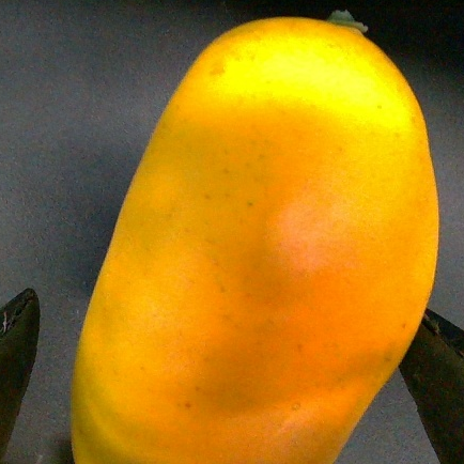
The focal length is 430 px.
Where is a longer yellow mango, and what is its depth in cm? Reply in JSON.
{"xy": [262, 292], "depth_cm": 6.4}
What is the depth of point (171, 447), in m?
0.071
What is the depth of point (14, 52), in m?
0.122
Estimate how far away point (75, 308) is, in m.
0.125
